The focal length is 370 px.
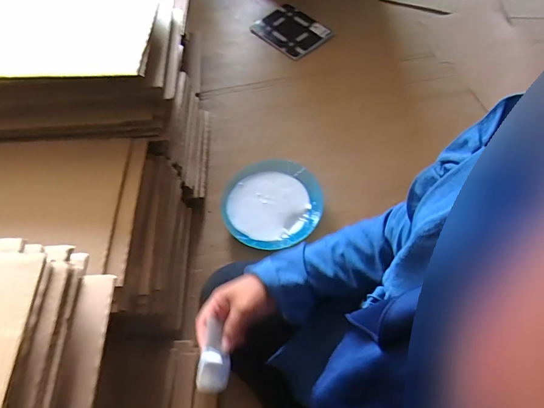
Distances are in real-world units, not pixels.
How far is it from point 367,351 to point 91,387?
0.967 feet

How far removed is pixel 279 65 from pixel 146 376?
886 mm

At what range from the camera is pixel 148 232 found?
58.8cm

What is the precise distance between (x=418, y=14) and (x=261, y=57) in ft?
2.09

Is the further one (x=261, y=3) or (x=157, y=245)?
(x=261, y=3)

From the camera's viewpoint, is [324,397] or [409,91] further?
[409,91]

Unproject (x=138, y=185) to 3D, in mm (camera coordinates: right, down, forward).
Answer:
(-208, -29, 576)

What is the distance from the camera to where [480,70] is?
114.5 centimetres

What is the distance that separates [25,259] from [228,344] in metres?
0.26

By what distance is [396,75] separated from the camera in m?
1.05

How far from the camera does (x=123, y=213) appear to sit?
55.7cm

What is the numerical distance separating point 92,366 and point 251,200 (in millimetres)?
498

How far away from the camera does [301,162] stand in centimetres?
88.1

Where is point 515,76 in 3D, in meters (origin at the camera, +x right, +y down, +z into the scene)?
(0.753, -0.395, 1.144)

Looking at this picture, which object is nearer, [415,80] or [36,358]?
[36,358]

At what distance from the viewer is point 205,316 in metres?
0.48

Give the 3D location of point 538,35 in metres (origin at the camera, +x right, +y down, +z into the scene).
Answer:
(0.882, -0.559, 1.224)

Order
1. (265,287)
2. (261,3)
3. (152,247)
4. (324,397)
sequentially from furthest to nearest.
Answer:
(261,3) → (152,247) → (265,287) → (324,397)

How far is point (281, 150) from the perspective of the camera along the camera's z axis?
906 millimetres

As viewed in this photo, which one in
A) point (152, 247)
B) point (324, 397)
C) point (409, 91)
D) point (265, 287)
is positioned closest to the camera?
point (324, 397)

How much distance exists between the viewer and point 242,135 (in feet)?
3.21

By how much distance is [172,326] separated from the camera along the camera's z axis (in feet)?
2.27

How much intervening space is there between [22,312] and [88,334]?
0.15 metres
